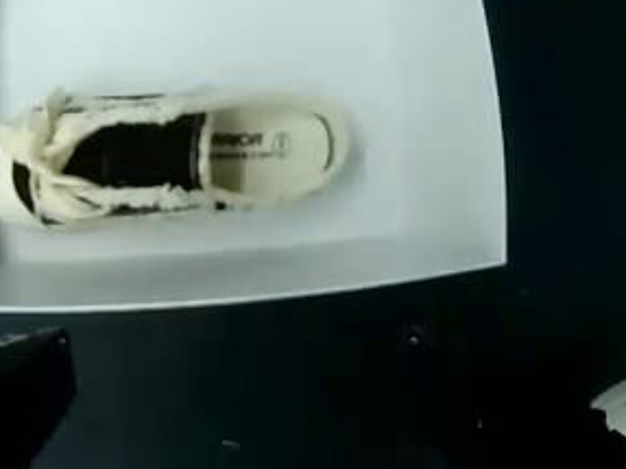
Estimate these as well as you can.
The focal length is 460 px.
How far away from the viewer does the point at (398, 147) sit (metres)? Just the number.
0.353
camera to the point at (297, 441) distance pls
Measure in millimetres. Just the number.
373
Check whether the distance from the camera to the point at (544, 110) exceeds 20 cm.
yes
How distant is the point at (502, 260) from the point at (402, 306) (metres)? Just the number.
0.155
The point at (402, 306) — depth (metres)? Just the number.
0.372
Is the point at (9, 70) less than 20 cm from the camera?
no
